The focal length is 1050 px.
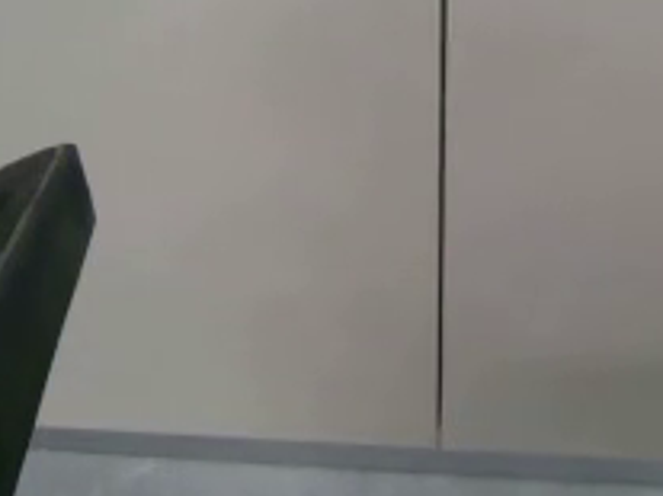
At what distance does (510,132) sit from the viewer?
44.8 centimetres

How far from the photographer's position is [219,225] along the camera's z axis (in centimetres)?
54.1

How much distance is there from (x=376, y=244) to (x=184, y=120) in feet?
0.375

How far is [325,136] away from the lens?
0.479 meters

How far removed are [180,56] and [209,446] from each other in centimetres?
37.7

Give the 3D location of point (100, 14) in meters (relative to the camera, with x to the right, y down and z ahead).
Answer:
(-0.097, -0.100, 0.450)

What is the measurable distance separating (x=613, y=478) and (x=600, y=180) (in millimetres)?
341

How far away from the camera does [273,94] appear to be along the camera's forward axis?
0.466 metres

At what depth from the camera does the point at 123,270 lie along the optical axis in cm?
58.0

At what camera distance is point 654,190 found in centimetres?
45.7

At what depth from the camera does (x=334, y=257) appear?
0.544 meters

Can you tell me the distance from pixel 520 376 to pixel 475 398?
37mm

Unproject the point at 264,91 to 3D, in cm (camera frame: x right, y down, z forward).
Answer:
(-2.9, -7.0, 46.6)

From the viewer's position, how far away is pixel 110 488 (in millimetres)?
765

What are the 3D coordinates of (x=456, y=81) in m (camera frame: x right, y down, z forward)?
(0.052, -0.070, 0.432)

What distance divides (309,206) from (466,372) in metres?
0.149

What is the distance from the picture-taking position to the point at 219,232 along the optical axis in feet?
1.787
